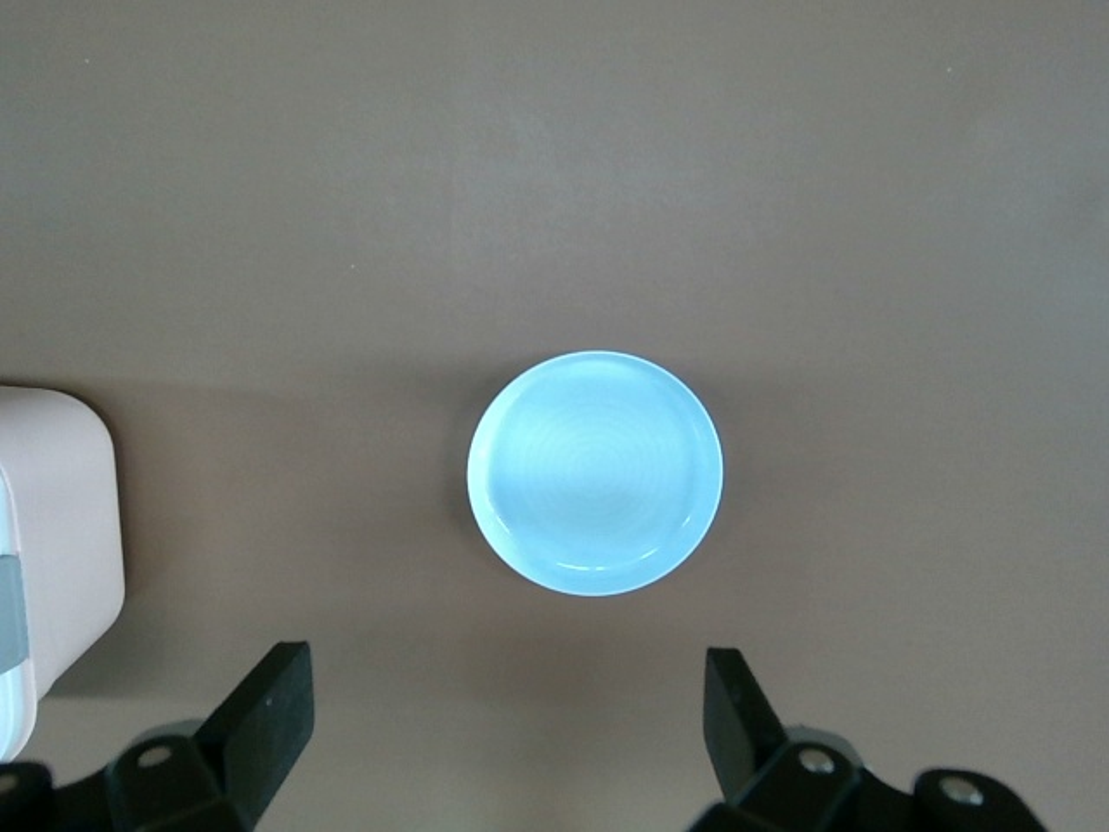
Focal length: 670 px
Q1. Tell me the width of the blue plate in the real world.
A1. about 18.4 cm

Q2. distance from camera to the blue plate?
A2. about 50.0 cm

